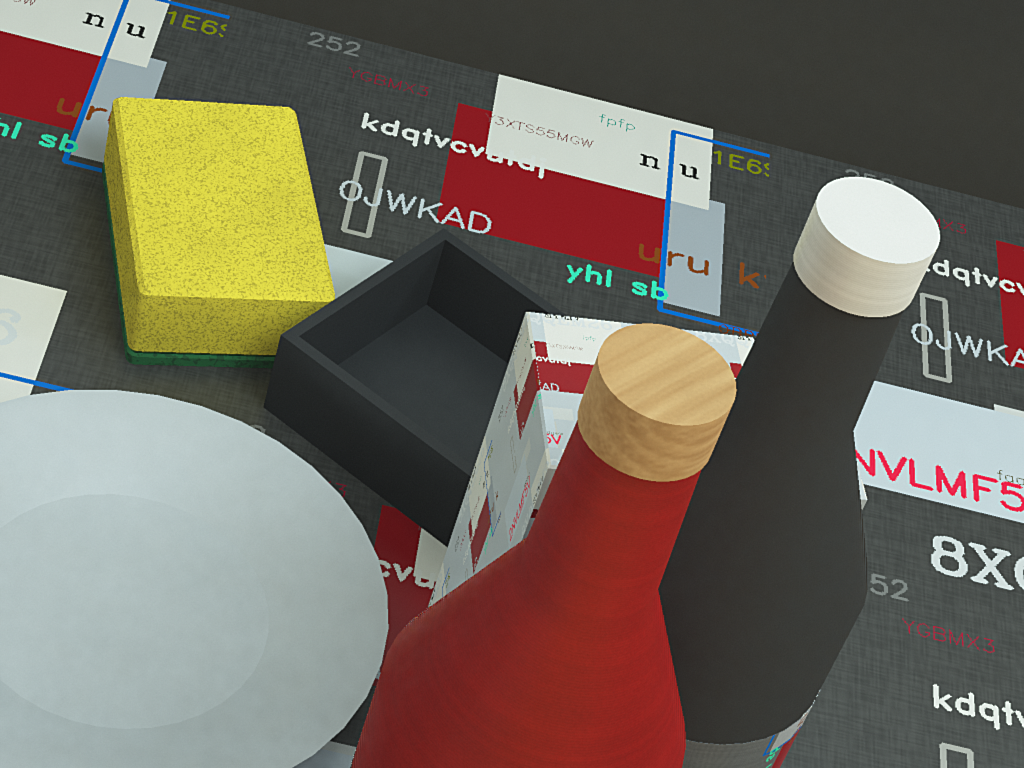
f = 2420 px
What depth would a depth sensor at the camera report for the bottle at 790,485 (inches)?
23.4 in.
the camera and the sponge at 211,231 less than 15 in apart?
No.
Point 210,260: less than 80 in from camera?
Yes.
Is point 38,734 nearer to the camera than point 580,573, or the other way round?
Point 580,573.
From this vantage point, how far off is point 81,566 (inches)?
32.2 in.
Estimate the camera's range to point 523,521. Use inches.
27.7 in.
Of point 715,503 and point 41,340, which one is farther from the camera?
Point 41,340.
